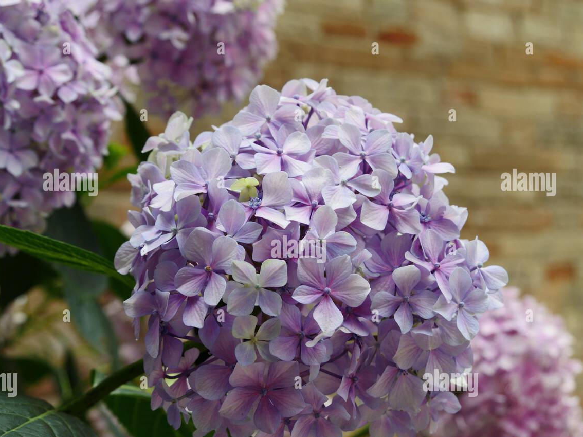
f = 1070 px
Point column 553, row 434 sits 23.8 in from the camera.
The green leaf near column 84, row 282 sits 20.1 in from the camera.
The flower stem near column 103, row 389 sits 16.9 in from the camera.
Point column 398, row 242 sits 15.3 in from the camera.
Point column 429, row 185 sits 16.3 in from the camera.
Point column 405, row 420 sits 15.8 in from the camera.
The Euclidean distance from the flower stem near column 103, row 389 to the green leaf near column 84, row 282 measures 3.7 in.
